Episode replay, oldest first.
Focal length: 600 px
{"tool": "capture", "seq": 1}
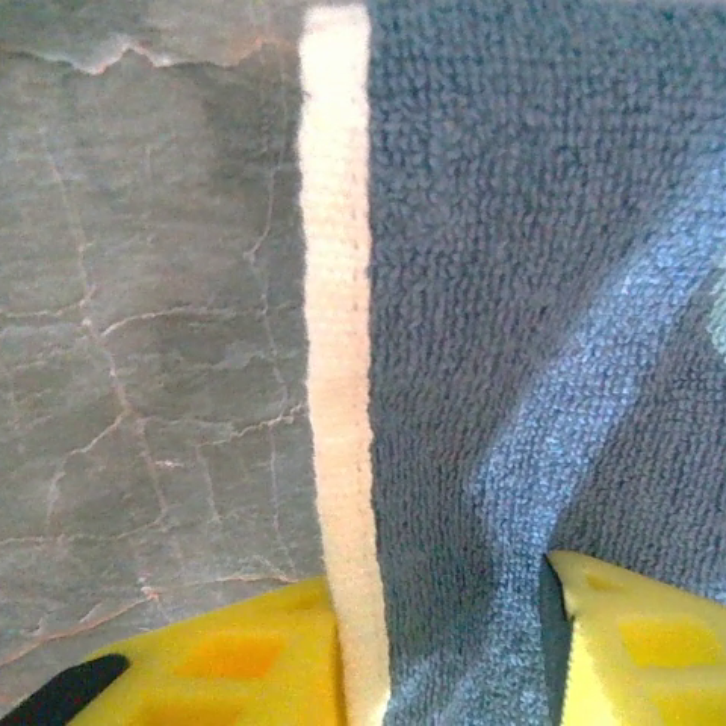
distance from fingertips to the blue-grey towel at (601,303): 4.9 centimetres
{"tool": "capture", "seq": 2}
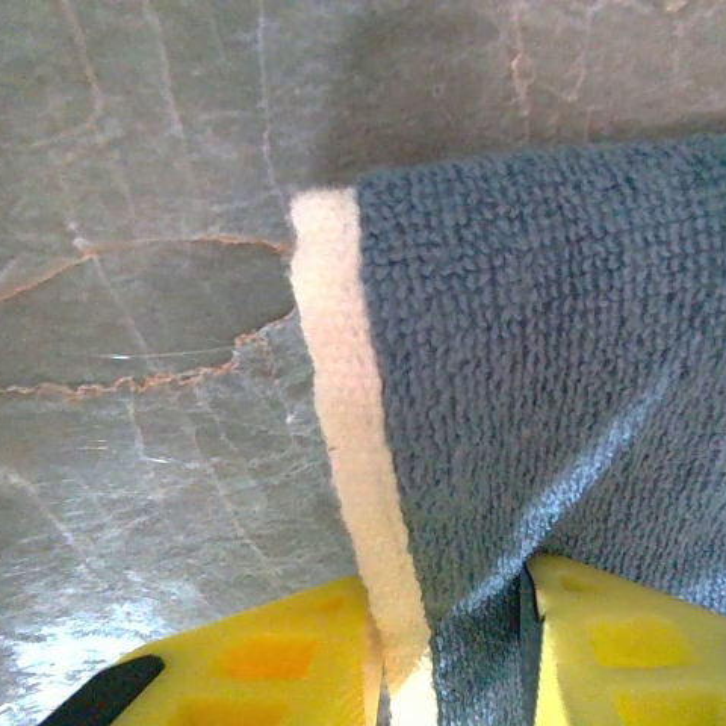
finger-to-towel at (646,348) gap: 4.7 centimetres
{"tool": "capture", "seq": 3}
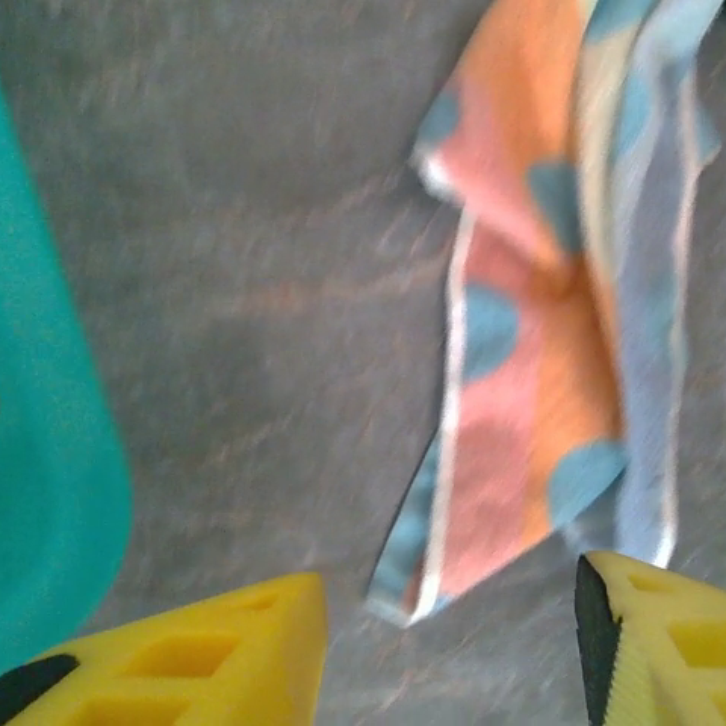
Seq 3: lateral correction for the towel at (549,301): right
